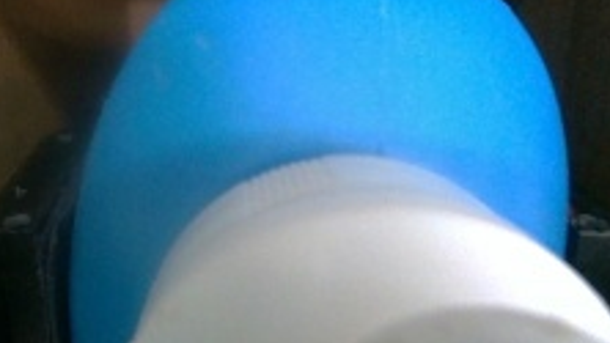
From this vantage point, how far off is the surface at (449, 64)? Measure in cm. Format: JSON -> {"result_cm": 7.3}
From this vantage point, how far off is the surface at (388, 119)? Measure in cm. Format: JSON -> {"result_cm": 7.0}
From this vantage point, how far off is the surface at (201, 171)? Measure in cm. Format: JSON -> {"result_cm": 6.8}
